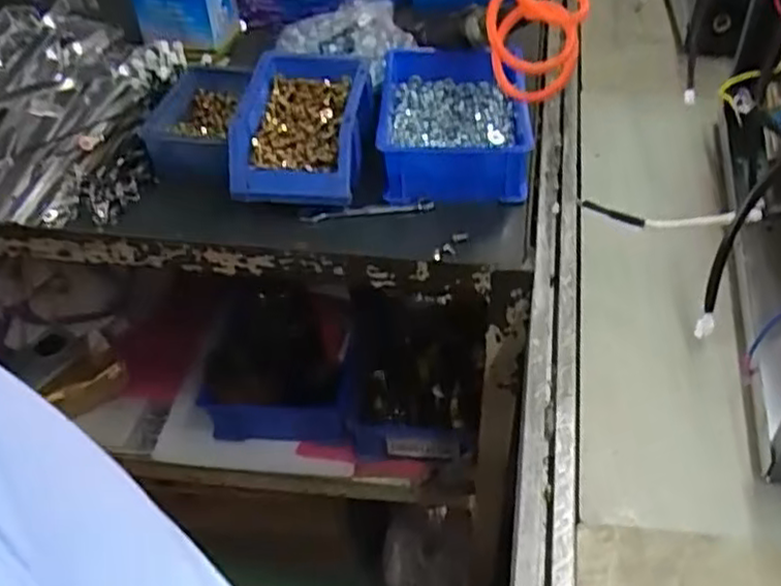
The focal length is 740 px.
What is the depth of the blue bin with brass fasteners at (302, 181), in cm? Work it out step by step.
Endpoints: (300, 55), (301, 205)
Real size ≈ 15.0 cm
Apparent size = √((301 - 300)² + (205 - 55)²) = 150 px
Distance from the camera = focal length · real size / apparent size = 740 · 15.0 / 150 = 74.0 cm
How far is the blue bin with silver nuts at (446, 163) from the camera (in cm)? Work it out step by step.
Endpoints: (375, 133), (533, 133)
Real size ≈ 16.6 cm
Apparent size = 533 - 375 = 158 px
Distance from the camera = focal length · real size / apparent size = 740 · 16.6 / 158 = 77.7 cm
